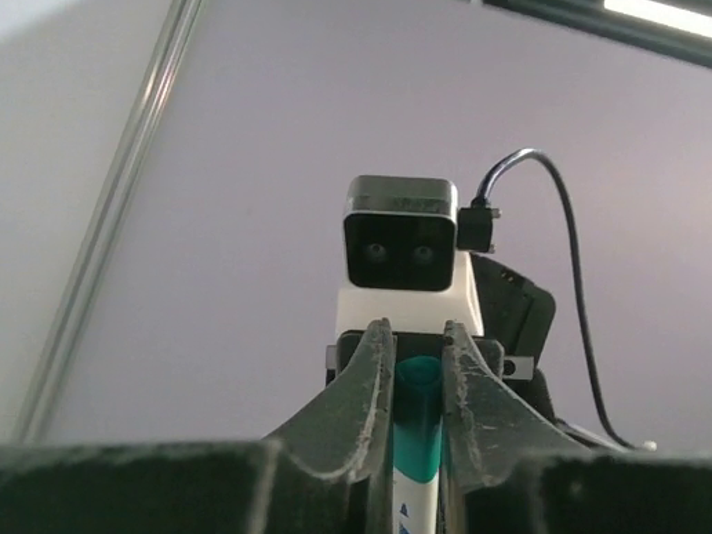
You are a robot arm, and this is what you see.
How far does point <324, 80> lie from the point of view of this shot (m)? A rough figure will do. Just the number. 0.82
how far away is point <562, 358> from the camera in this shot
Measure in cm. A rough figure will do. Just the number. 72
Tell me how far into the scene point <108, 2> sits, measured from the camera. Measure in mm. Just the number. 766
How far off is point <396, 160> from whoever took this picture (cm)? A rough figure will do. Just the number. 79
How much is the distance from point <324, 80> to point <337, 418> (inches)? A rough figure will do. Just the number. 31
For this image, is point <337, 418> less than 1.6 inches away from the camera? no
